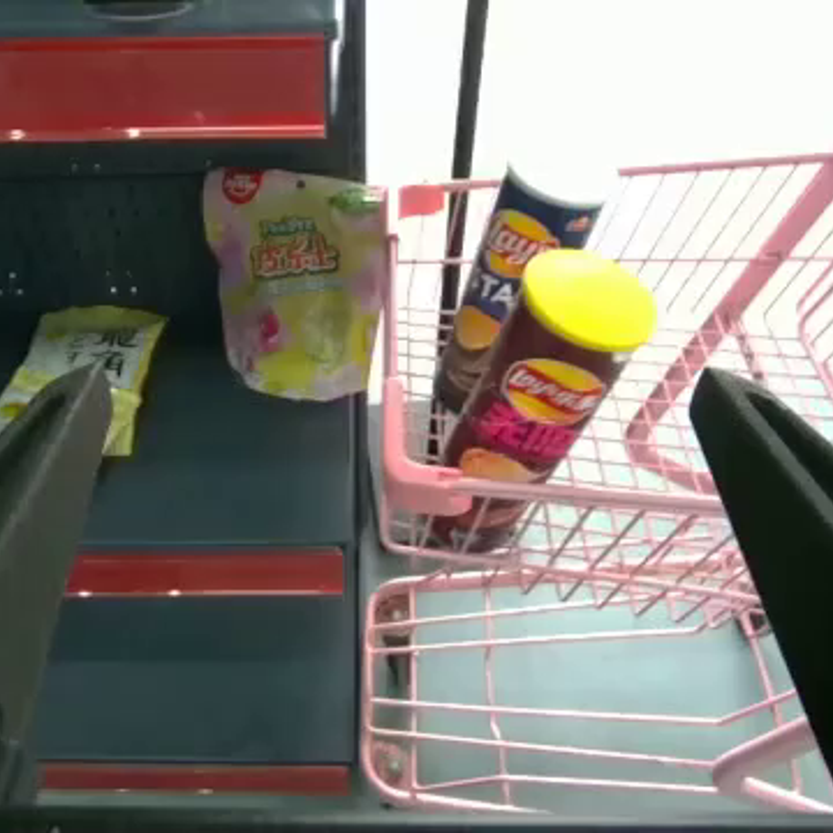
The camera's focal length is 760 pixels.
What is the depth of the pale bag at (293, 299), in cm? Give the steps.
True span ≈ 20.3 cm
Endpoints: (293, 172), (293, 399)
Apparent span = 399 - 172 = 227 px
Distance = focal length * true span / apparent span = 760 * 20.3 / 227 = 68.0 cm
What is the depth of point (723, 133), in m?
2.161
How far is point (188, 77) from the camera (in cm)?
31.7
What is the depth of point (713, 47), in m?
2.494
